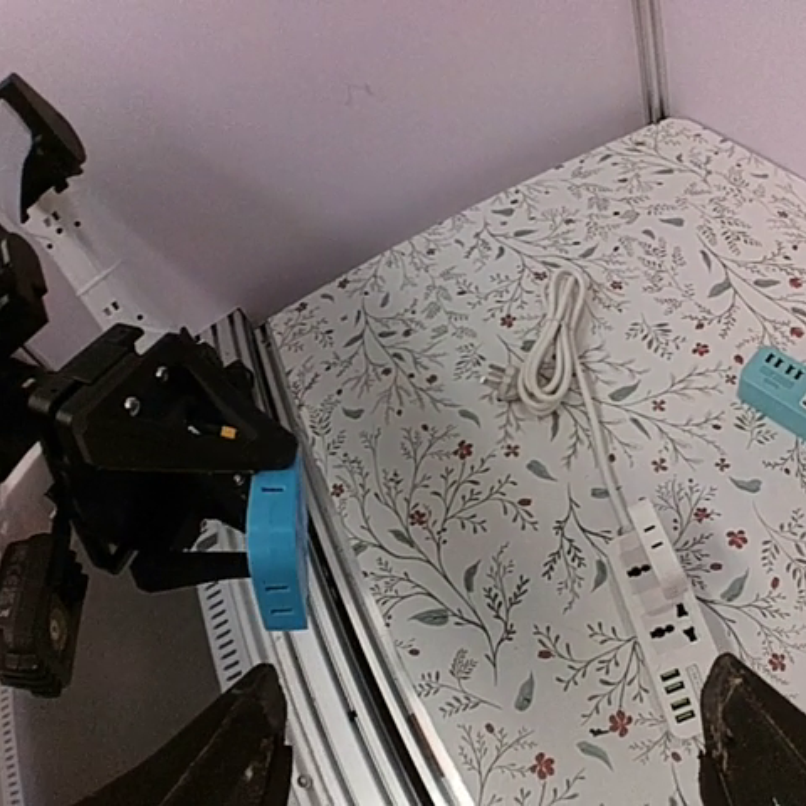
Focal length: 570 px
When laying out callouts, which side of the blue power strip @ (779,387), left or right, is nearer the gripper? left
Is the blue power strip lost if only the left half of the frame is kept? yes
With y measured downward from the top of the image, whose center has the lower y number, the blue socket block @ (276,521) or the blue power strip? the blue power strip
A hand reaching in from which edge of the photo is less likely to knock the blue socket block @ (276,521), right or left? right
If a portrait-mode effect kept the foreground crisp and blurred the background, which of the blue socket block @ (276,521) or the blue power strip would end up blurrier? the blue power strip
